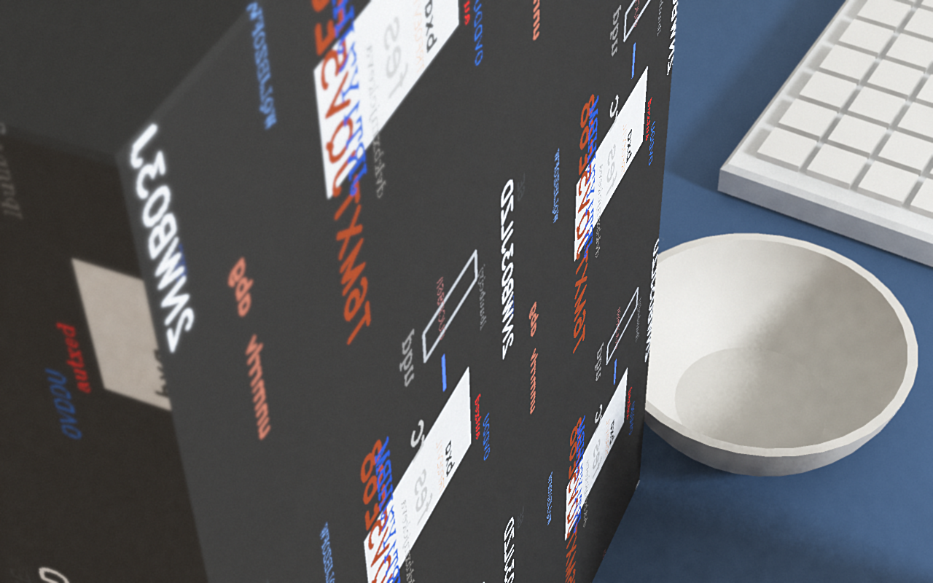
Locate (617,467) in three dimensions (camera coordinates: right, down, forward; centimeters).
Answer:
(4.3, 5.0, 47.9)

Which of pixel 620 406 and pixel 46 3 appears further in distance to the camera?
pixel 620 406

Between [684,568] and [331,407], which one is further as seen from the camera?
[684,568]

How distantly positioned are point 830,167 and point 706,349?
9.1 cm

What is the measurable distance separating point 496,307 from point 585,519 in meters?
0.148

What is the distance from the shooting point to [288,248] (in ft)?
0.746

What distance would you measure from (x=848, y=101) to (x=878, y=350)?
13.3 cm

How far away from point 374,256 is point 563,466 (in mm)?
170

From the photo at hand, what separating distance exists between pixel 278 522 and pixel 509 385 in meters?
0.106

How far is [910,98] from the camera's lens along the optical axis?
627mm

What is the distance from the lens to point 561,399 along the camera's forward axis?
0.395 m

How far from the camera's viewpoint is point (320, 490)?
26.4cm

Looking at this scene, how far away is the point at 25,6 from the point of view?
201 millimetres

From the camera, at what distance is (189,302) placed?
20.5 cm

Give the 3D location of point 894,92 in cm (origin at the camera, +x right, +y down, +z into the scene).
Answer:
(15.8, -7.3, 62.6)

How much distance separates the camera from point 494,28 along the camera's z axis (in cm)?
28.0

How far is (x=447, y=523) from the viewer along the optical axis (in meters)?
0.335

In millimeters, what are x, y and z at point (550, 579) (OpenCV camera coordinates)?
(22, 75, 438)

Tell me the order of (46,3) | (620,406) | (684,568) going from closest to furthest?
(46,3)
(620,406)
(684,568)

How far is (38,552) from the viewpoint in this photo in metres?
0.248

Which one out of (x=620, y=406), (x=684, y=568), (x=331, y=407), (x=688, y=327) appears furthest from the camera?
(x=688, y=327)

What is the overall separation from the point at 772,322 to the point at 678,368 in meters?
0.035
